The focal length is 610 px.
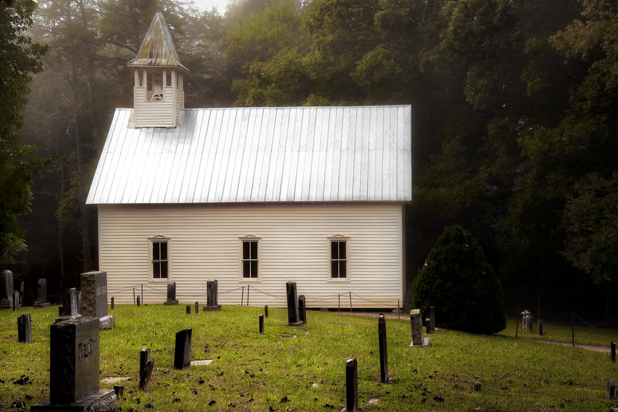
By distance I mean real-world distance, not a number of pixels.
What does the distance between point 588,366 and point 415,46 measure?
23.6 m

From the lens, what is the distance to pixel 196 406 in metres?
8.67

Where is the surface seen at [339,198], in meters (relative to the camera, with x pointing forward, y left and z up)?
(22.98, -1.13, 0.29)

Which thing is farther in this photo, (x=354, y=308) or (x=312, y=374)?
(x=354, y=308)

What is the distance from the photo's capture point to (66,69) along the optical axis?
40.2 m

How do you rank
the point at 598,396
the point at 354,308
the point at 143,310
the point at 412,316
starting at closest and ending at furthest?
the point at 598,396 → the point at 412,316 → the point at 143,310 → the point at 354,308

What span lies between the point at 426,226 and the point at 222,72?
19396 millimetres

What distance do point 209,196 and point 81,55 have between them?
66.4 ft

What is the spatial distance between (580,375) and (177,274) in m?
15.3

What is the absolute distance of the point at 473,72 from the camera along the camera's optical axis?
29983 mm

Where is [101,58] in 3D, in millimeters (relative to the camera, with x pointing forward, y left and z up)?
(38286, 13114, 9325)

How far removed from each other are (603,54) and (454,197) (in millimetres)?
8740

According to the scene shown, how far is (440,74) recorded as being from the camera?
34.5m

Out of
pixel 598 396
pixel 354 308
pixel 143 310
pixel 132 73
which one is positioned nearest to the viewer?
pixel 598 396

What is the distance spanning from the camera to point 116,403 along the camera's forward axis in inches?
323

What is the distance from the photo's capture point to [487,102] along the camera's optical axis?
1208 inches

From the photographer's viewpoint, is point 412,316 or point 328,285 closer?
point 412,316

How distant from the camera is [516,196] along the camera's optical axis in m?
27.7

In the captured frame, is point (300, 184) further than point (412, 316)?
Yes

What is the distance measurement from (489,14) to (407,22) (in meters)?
5.80

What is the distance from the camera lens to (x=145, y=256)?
77.0 ft

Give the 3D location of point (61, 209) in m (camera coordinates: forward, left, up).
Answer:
(36.67, 15.11, -0.18)

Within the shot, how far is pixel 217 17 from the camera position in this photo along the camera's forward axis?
50.4 metres
